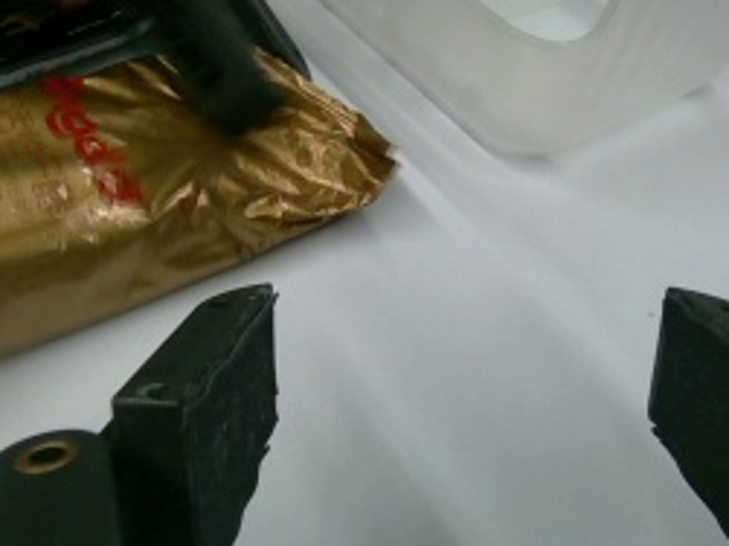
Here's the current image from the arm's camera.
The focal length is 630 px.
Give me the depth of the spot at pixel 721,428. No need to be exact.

0.08 metres

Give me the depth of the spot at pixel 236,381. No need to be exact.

0.08 metres

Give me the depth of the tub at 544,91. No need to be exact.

0.20 metres

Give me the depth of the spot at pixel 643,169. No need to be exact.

0.23 metres

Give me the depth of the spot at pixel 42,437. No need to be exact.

0.07 metres

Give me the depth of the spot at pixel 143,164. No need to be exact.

0.18 metres

